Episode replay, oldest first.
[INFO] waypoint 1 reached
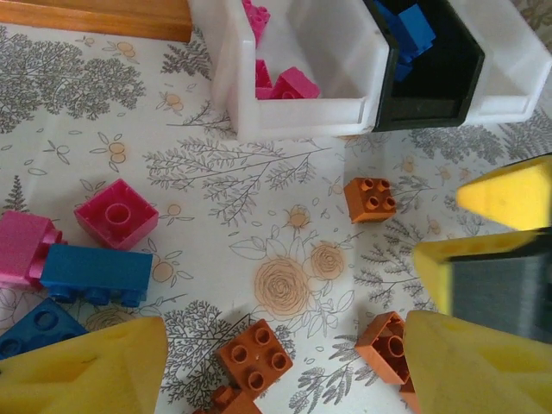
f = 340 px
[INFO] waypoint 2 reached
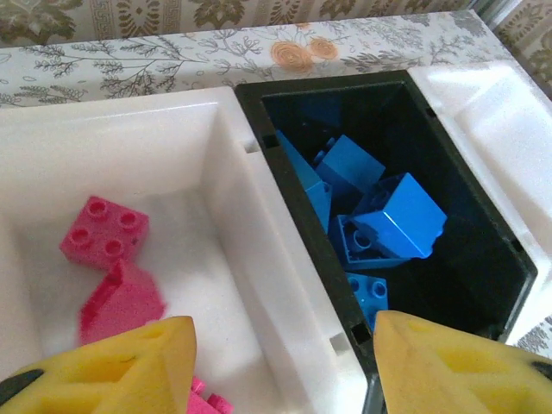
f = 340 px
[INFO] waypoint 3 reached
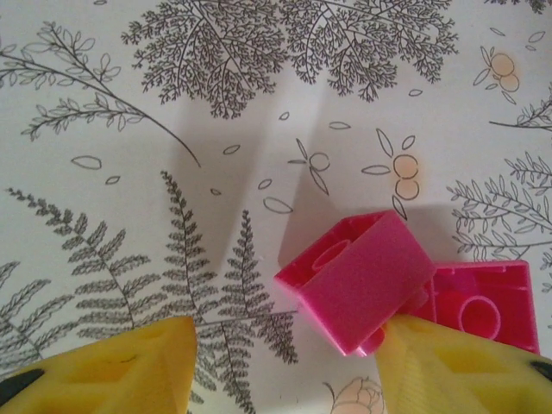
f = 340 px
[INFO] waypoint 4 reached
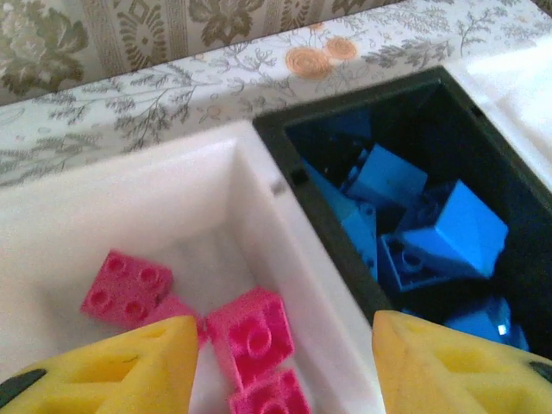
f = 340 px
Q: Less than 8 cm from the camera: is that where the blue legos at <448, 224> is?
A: No
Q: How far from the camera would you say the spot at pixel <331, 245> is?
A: 12.5 cm
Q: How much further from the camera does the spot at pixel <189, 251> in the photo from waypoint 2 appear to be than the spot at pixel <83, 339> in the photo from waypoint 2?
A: 5.3 cm
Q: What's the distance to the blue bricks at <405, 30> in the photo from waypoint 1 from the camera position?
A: 32.1 cm
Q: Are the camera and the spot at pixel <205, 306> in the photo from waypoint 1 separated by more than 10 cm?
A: Yes
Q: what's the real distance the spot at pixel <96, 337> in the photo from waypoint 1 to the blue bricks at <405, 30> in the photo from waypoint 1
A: 35.6 cm
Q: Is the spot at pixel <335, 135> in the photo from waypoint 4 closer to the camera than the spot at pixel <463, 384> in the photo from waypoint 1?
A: No
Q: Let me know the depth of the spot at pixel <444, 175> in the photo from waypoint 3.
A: 12.1 cm
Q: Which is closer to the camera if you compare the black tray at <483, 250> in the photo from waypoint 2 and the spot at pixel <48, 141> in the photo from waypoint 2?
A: The spot at pixel <48, 141> in the photo from waypoint 2
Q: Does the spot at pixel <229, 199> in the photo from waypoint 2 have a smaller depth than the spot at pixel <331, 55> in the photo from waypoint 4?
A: Yes
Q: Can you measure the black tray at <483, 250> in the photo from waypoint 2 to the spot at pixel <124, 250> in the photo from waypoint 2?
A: 19.3 cm
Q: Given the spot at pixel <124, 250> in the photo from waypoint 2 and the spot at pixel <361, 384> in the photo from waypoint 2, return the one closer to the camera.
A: The spot at pixel <361, 384> in the photo from waypoint 2
